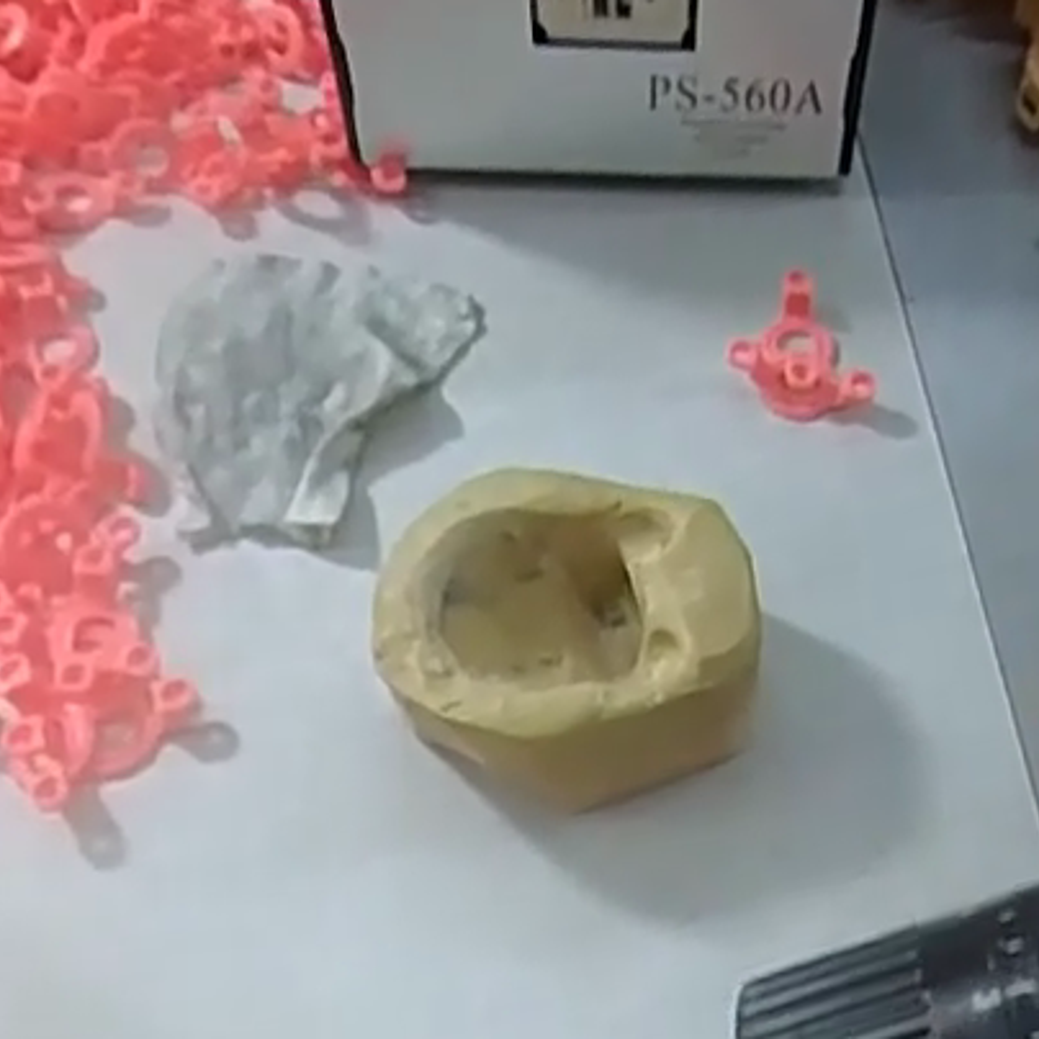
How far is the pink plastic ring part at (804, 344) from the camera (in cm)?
35.5
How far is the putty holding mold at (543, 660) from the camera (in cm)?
29.3
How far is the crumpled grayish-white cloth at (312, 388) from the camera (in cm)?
34.4
